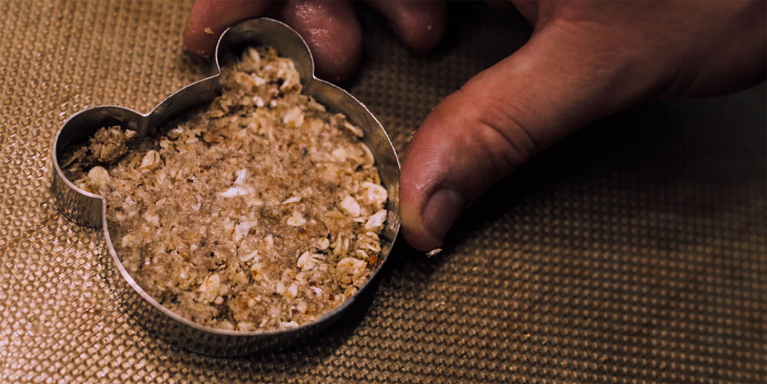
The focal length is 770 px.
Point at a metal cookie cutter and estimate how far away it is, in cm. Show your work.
Location: (173, 107)
Edge pixels: (118, 295), (326, 83)
Span in the image = sqrt((326 - 118)^2 + (295 - 83)^2) = 297 px
True span ≈ 8.0 cm
Distance = focal length * true span / span in the image = 770 * 8.0 / 297 = 20.7 cm
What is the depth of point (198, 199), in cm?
20.8
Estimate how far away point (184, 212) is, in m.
0.206
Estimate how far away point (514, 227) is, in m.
0.237
